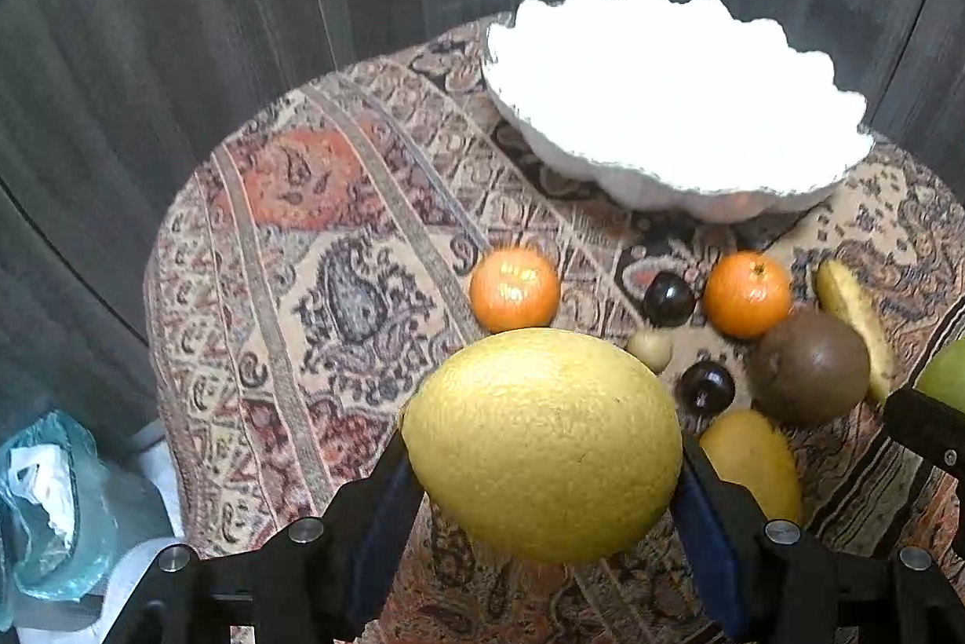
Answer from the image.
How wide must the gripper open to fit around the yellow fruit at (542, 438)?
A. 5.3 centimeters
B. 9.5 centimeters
A
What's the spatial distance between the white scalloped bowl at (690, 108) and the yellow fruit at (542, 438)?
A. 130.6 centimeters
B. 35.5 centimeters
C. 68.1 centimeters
B
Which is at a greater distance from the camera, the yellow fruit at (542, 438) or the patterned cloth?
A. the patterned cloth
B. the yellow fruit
A
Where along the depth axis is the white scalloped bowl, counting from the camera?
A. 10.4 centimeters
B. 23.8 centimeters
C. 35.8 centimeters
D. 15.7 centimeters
C
